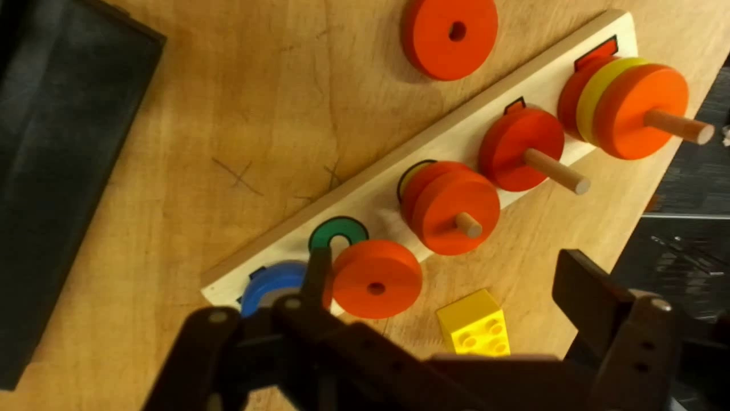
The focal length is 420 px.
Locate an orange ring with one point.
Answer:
(377, 279)

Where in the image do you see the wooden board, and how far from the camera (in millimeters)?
[377,208], 180 millimeters

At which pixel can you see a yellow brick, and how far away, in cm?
[476, 326], 22.5 cm

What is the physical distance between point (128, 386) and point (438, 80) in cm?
20.2

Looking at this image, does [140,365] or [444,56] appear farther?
[140,365]

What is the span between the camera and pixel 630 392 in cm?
7.5

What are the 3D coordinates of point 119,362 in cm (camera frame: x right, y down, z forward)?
(-11.4, 7.1, 19.3)

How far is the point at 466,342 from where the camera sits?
225 mm

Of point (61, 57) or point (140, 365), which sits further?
point (140, 365)

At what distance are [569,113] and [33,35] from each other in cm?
19.1

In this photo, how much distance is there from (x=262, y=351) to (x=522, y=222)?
163 millimetres

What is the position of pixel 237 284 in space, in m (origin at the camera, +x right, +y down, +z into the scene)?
(-0.055, 0.033, 0.178)

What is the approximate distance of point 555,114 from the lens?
0.606 ft

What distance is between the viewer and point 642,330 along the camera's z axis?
0.320 feet

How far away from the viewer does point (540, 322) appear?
27.2 centimetres

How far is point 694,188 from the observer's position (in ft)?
4.500

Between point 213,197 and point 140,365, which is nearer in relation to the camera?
point 213,197

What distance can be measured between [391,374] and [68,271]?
141 millimetres

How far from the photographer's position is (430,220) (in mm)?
164

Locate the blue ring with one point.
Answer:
[279,279]

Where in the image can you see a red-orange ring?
[450,37]

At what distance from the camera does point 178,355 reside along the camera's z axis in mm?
93
